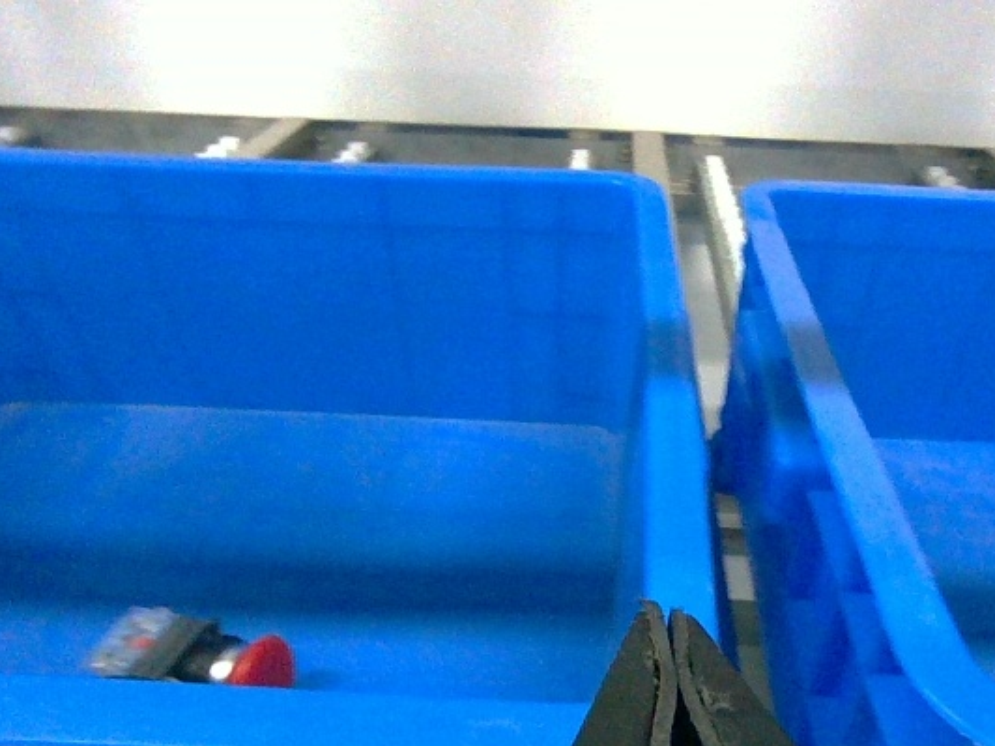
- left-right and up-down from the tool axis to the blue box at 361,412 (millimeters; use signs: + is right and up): [-160, -140]
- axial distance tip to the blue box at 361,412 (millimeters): 349
